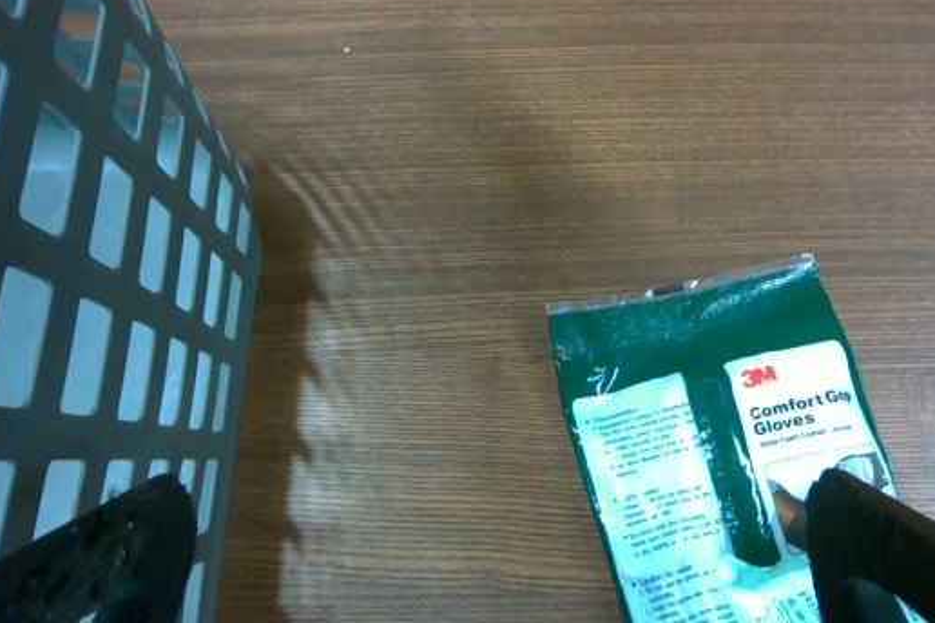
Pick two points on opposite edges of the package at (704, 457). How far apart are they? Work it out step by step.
Actual size ~ 12.9 cm
Edges: (584, 481), (872, 425)
Size in the image = sqrt((872 - 584)**2 + (481 - 425)**2) = 293 px
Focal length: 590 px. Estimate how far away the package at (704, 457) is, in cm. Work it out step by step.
Depth = focal length * actual size / size in the image = 590 * 12.9 / 293 = 26.0 cm
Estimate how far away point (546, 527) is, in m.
0.260
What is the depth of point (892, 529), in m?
0.073
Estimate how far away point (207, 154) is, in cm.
21.0
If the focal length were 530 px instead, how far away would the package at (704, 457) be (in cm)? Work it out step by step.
Depth = focal length * actual size / size in the image = 530 * 12.9 / 293 = 23.3 cm
